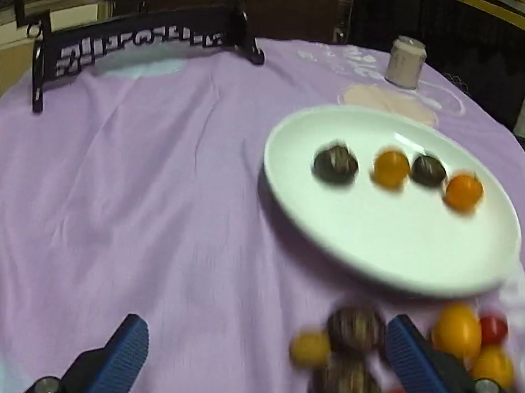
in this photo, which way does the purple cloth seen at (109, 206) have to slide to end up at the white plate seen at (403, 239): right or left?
Right.

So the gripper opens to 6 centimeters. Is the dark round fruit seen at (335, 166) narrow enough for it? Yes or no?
Yes.

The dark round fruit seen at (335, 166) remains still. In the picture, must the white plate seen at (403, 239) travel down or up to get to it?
Up.

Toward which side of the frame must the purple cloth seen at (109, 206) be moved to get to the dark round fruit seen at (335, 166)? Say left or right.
Right.

